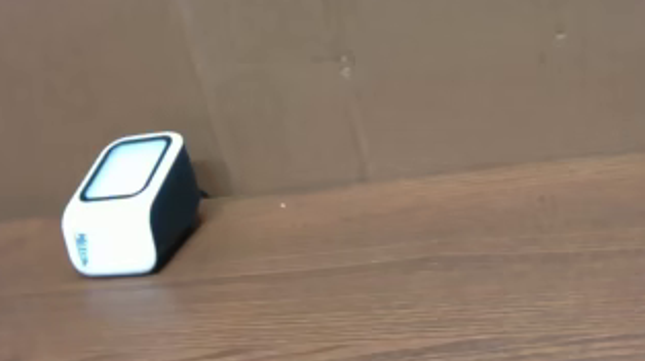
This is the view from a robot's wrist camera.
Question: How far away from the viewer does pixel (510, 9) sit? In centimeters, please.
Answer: It's roughly 55.7 cm from the lens.

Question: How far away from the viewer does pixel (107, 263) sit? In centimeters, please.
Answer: It's roughly 58.9 cm from the lens.

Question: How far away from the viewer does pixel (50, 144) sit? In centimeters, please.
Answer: It's roughly 75.7 cm from the lens.

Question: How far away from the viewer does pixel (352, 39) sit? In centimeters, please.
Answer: It's roughly 60.7 cm from the lens.

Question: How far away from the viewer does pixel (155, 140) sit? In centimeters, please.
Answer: It's roughly 64.0 cm from the lens.

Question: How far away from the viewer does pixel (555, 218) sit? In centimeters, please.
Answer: It's roughly 50.6 cm from the lens.

